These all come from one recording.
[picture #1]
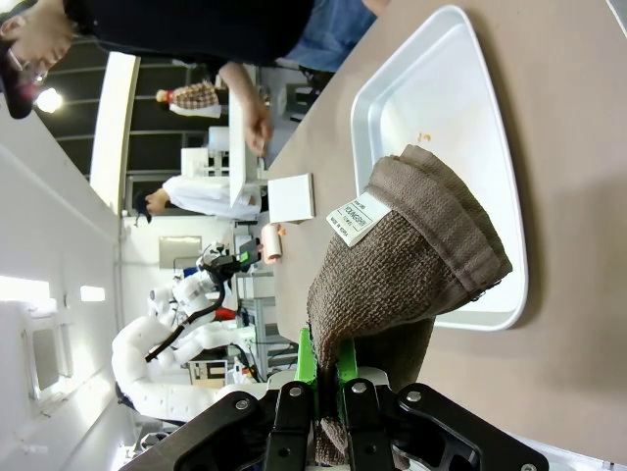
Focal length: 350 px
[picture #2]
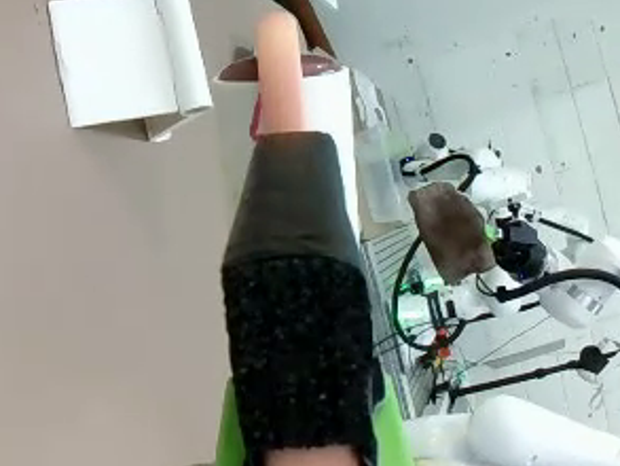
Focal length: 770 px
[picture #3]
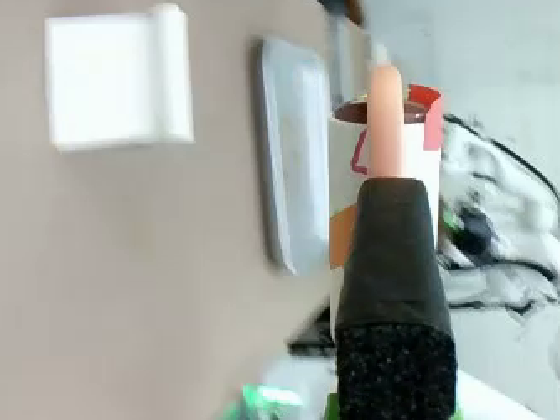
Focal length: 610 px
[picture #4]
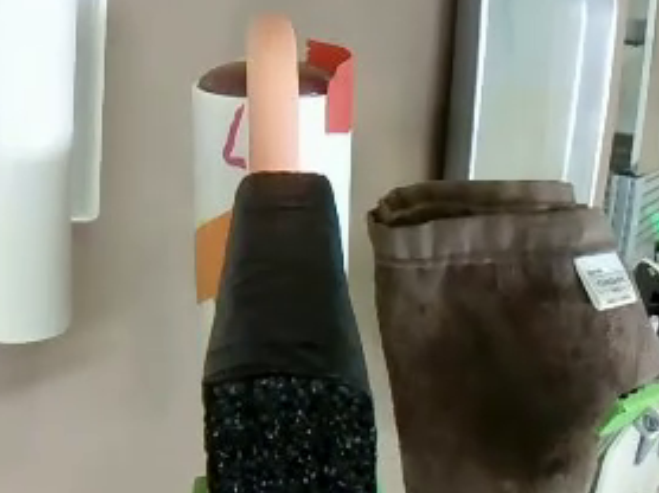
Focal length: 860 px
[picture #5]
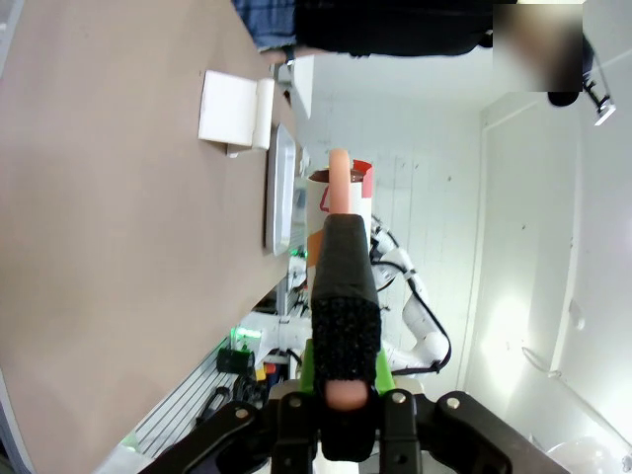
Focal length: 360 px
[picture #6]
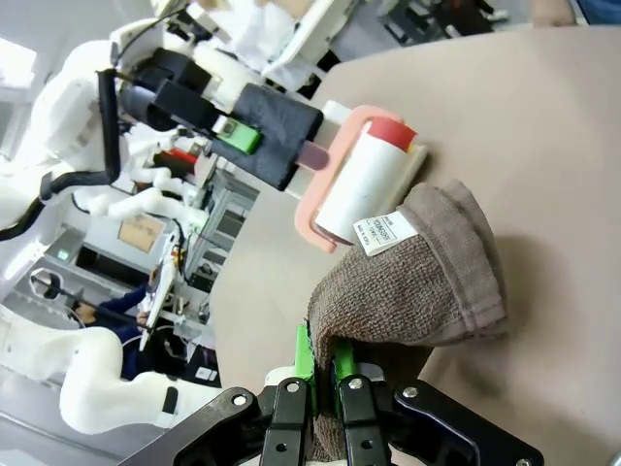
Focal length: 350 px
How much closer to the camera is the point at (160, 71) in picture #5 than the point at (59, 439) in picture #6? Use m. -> 1.949 meters
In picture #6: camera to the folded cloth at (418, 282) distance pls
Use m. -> 0.127 meters
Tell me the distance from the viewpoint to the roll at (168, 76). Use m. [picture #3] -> 0.475 meters
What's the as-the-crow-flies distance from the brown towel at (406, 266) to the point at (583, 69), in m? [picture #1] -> 0.260 meters
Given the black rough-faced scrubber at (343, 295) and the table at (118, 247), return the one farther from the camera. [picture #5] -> the table
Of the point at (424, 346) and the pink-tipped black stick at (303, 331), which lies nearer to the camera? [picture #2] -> the pink-tipped black stick at (303, 331)
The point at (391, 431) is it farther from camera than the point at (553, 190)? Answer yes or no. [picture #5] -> no
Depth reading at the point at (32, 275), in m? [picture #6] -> 1.645 meters
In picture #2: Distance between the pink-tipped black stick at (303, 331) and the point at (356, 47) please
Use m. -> 4.151 meters
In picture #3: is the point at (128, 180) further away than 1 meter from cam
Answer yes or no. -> no
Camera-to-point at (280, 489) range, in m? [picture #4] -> 0.101 meters
